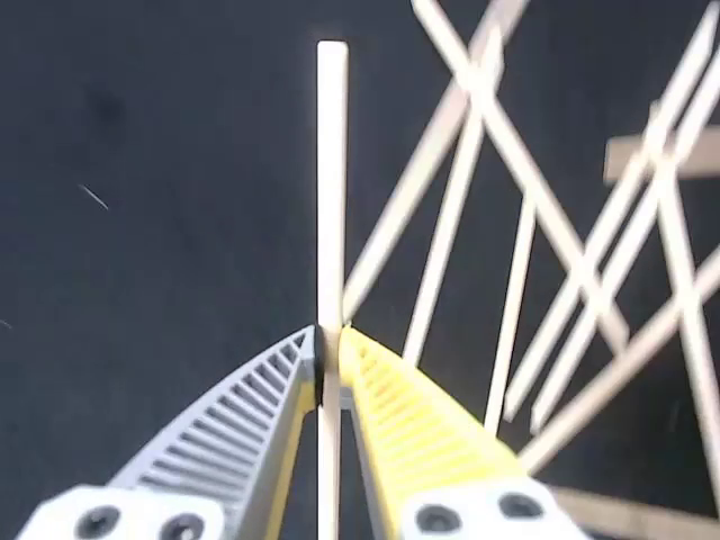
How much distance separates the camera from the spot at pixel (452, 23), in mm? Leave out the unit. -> 248
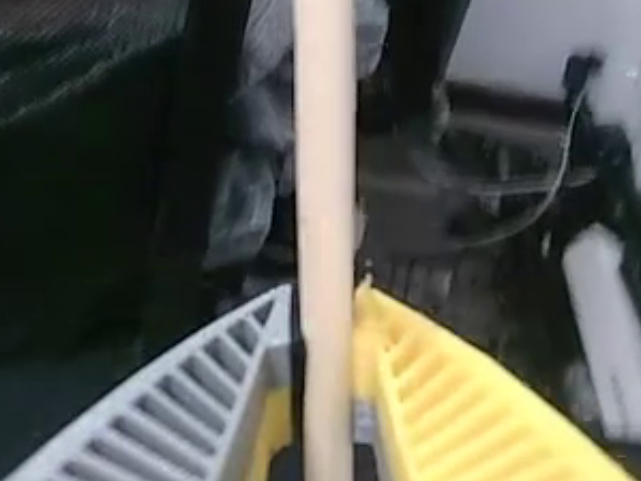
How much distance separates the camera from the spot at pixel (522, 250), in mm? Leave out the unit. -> 1736
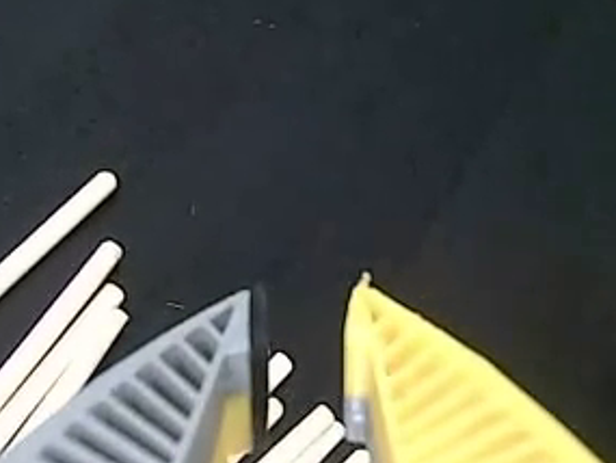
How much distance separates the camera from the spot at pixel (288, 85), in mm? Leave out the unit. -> 266
